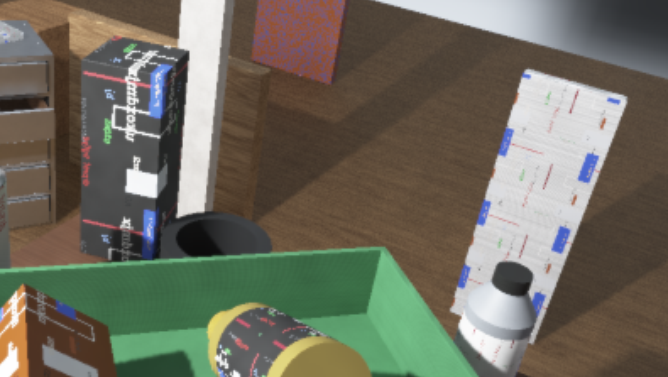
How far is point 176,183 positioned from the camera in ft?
2.50

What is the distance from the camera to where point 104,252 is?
2.417ft

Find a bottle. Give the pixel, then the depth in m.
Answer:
[498, 327], 0.617 m

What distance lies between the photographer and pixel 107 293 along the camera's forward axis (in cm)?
61.8

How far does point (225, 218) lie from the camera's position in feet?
2.46

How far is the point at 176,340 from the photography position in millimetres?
650

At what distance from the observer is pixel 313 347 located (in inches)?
16.71

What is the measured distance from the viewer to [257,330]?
473 millimetres

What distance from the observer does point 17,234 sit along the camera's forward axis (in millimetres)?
2218
